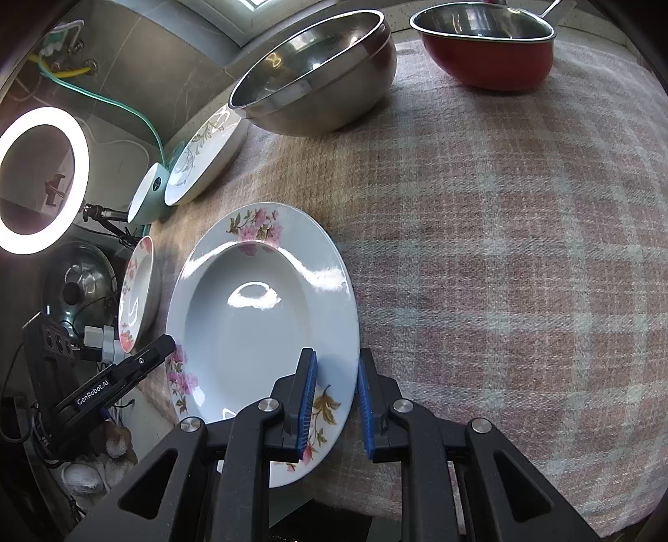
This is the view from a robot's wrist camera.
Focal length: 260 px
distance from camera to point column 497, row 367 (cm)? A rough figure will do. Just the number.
10
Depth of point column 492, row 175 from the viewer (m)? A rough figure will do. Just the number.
0.12
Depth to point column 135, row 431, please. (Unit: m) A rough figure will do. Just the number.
0.38
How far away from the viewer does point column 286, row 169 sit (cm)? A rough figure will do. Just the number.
21
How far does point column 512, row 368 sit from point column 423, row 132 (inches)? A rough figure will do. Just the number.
6
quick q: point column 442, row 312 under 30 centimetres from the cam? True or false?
True.
